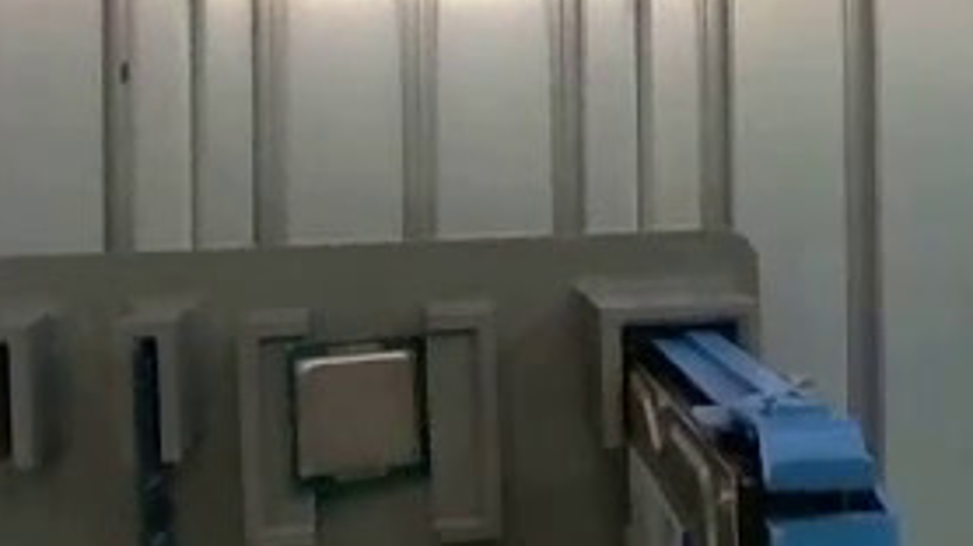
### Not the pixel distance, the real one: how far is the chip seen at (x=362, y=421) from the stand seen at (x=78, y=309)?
7.9 cm

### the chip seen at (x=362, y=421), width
3.1 cm

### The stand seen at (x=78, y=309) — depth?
35.8 cm

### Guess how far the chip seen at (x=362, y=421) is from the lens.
35.2 cm

